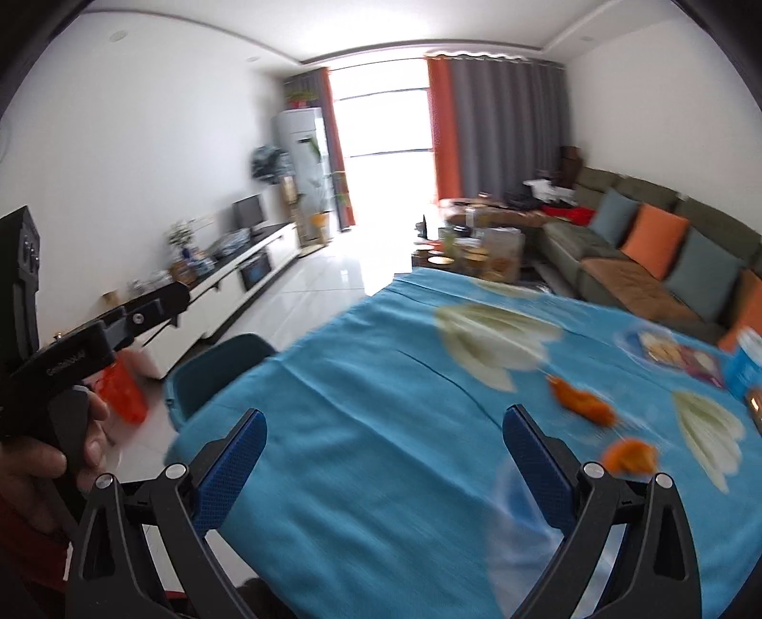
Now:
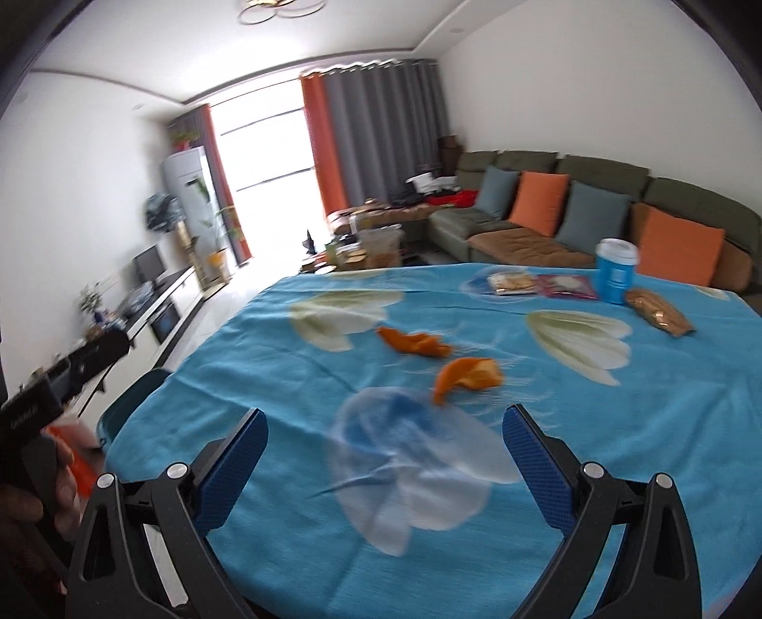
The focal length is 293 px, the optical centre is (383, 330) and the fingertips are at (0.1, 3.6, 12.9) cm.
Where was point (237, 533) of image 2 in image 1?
[358, 598]
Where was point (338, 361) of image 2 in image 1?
[498, 401]
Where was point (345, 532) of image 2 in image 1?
[490, 614]
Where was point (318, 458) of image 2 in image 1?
[473, 526]
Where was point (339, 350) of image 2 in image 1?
[499, 388]
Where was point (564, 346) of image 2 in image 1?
[698, 438]
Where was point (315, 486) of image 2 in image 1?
[464, 558]
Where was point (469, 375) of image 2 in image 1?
[632, 458]
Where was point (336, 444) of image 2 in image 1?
[500, 516]
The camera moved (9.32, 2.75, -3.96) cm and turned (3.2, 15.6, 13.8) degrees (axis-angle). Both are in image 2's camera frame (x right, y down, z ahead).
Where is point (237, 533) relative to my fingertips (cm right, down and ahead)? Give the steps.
In image 1: (358, 598)
Lens distortion: too large to triangulate
Depth by eye ≈ 14.4 cm
Right of the camera ≈ -9.9 cm
Down from the camera ≈ 13.7 cm
Offset = (right, down, depth) - fingertips = (-9.9, 13.7, 14.4) - (0.1, 3.6, 12.9) = (-10.0, 10.1, 1.5) cm
Is that point where the fingertips would close? no
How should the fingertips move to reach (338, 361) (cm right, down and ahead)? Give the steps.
In image 1: (498, 401)
Lens distortion: too large to triangulate
Depth by eye ≈ 29.0 cm
Right of the camera = (x - centre x) · depth / focal length = (338 - 383) · 29.0 / 293 = -4.5 cm
Down from the camera = (y - centre y) · depth / focal length = (361 - 330) · 29.0 / 293 = 3.1 cm
Offset = (right, down, depth) - fingertips = (-4.5, 3.1, 29.0) - (0.1, 3.6, 12.9) = (-4.6, -0.5, 16.1) cm
Is that point where the fingertips would close? no
